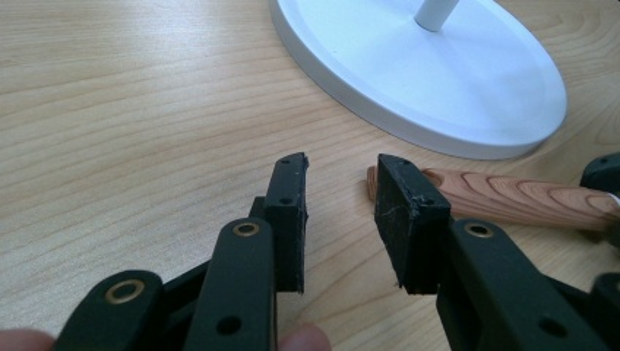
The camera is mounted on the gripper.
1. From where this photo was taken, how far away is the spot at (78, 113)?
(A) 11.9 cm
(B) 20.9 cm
(A)
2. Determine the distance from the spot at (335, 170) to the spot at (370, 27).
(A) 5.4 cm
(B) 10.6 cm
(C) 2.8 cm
(B)
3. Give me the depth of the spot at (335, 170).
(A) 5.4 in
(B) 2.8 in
(A)
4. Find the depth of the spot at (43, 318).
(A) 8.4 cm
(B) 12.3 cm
(A)
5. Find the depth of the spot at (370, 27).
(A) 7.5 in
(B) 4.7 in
(A)
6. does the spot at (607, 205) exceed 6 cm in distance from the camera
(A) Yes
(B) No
(A)
